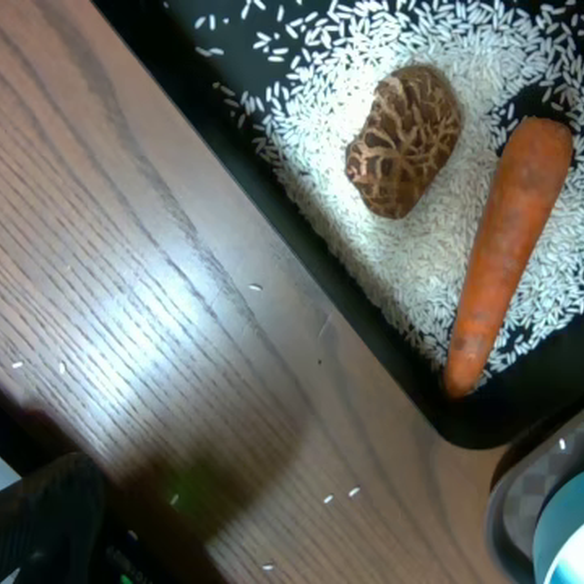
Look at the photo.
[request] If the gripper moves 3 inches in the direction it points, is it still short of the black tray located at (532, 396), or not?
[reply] yes
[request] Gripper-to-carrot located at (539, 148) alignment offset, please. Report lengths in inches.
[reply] 3.1 to the right, then 1.2 up
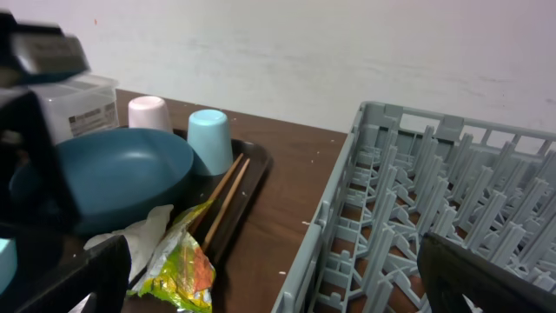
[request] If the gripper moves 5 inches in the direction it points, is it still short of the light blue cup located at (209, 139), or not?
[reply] yes
